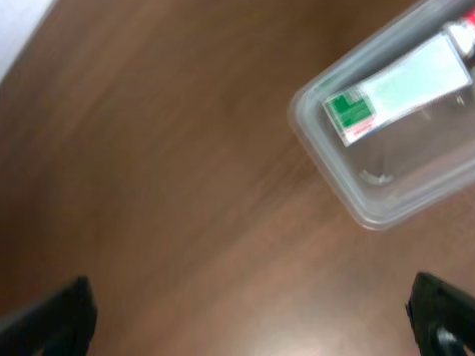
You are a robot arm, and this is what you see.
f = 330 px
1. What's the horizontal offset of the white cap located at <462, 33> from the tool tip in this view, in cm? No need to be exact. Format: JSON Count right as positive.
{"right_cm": 18}
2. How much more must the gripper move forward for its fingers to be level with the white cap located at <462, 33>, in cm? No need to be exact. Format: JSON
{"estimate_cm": 24}
